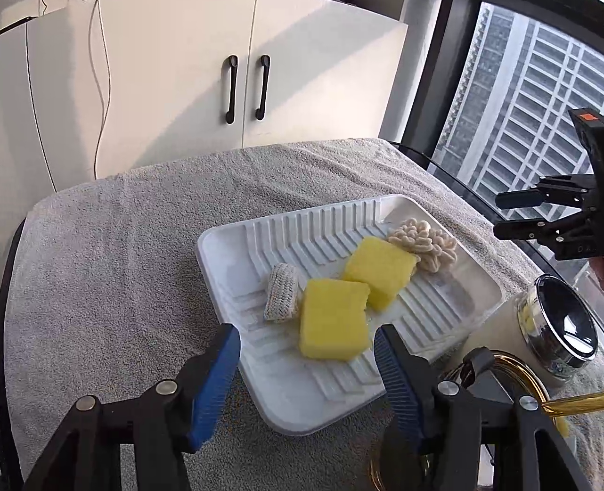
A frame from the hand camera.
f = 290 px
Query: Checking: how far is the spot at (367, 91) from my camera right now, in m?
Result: roughly 0.610 meters
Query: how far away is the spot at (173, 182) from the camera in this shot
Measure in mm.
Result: roughly 371 millimeters
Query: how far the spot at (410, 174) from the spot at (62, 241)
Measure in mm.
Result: roughly 545 millimeters
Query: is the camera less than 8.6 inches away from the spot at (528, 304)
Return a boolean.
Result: true
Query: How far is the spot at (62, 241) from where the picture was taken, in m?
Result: roughly 0.262 meters
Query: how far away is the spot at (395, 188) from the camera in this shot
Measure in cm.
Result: roughly 43.1 centimeters
